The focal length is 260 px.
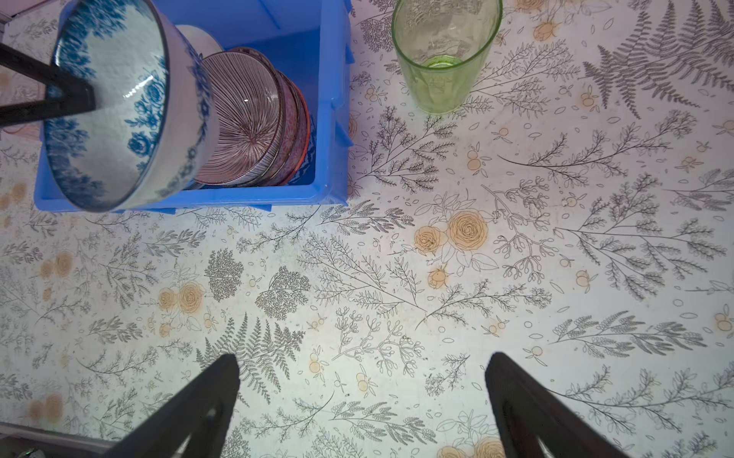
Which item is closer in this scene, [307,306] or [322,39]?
[322,39]

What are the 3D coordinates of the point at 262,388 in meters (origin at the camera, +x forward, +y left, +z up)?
(0.307, 0.119, -0.185)

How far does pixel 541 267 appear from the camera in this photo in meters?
0.247

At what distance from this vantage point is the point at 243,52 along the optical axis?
0.223 metres

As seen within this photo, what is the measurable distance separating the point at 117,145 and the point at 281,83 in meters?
0.127

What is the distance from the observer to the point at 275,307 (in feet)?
1.027

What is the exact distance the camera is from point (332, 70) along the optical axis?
21.4 cm

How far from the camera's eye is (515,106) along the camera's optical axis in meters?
0.268

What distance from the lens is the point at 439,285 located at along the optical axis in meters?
0.269

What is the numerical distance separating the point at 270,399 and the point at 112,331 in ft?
0.889

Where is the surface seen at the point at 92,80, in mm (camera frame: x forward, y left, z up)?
(170, 178, 88)

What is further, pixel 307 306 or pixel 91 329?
pixel 91 329

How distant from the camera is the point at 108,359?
14.66 inches

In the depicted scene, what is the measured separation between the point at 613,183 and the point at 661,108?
0.076m

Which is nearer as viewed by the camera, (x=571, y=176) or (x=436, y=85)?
(x=436, y=85)

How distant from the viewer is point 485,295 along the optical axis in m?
0.257

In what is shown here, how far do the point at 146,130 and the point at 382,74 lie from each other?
0.242 m

